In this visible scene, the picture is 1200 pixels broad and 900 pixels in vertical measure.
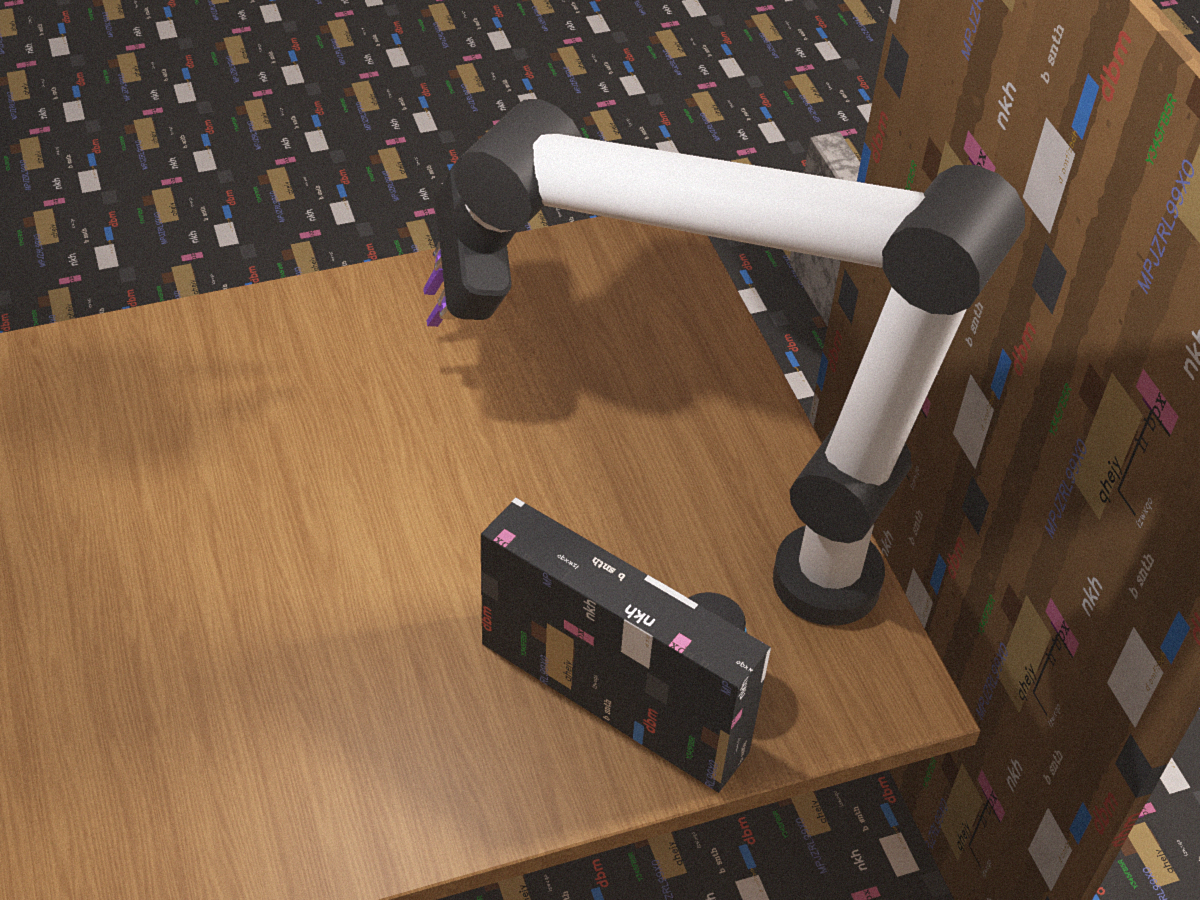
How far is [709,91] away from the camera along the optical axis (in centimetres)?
369.8

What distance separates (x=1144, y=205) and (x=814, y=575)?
47.8 centimetres

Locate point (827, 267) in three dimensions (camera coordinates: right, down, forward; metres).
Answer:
(0.416, -0.333, 3.179)

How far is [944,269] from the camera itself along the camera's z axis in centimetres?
137.5

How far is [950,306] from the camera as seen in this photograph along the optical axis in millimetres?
1396

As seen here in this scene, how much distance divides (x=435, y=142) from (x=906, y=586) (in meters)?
1.594

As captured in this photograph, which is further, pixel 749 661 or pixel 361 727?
pixel 361 727

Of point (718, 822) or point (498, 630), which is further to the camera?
point (718, 822)

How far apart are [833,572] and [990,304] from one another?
44.9cm

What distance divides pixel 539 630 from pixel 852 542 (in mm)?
318

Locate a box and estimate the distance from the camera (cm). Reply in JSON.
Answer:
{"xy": [620, 643], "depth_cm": 156.7}

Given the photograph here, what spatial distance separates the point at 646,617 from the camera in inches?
60.66

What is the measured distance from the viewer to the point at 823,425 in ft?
8.459

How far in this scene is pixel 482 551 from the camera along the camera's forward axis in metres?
1.613

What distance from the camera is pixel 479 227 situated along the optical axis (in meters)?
1.653

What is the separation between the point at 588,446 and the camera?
190.7 centimetres

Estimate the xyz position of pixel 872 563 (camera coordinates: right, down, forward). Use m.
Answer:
(0.278, 0.116, 1.773)

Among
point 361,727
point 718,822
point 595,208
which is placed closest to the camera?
point 595,208
